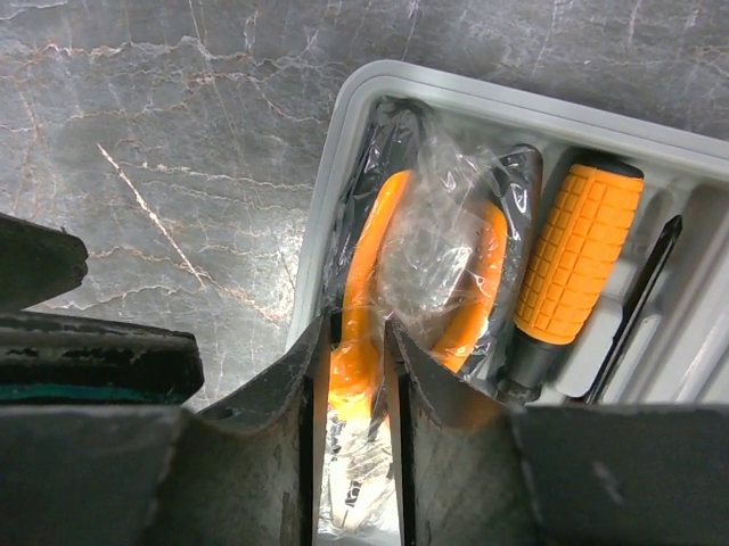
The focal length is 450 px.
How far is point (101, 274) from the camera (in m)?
0.190
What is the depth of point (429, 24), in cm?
13.6
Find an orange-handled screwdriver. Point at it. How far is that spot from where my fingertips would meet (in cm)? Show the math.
Where the fingertips would meet: pixel (356, 327), depth ≈ 14.9 cm
Orange-handled screwdriver: pixel (583, 236), depth ≈ 12.4 cm
Ahead = object depth − fingertip depth = 12.4 − 14.9 = -2.5 cm
Right of the fingertips ≈ 6.4 cm
Down from the fingertips ≈ -2.8 cm
Straight-line distance = √(ahead² + right² + down²) = √((-2.5)² + 6.4² + (-2.8)²) = 7.4 cm
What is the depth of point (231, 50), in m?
0.150
